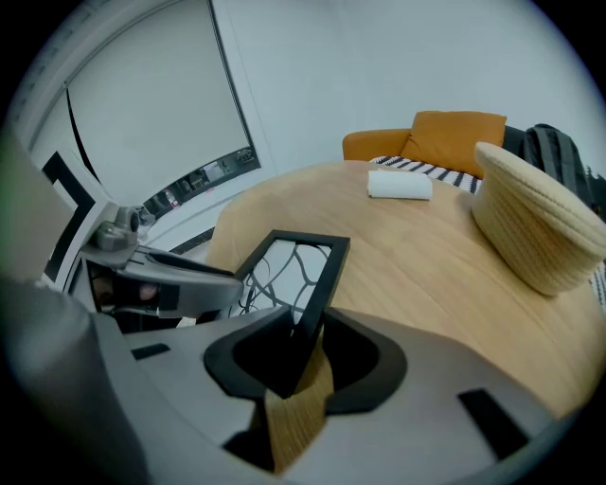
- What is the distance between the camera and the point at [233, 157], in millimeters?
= 1247
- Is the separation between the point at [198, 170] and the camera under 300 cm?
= Yes.
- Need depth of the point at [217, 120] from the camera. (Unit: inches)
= 34.6
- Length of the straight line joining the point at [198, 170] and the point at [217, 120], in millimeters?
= 536
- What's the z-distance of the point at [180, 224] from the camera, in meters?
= 1.038
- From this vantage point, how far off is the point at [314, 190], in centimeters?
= 31.6
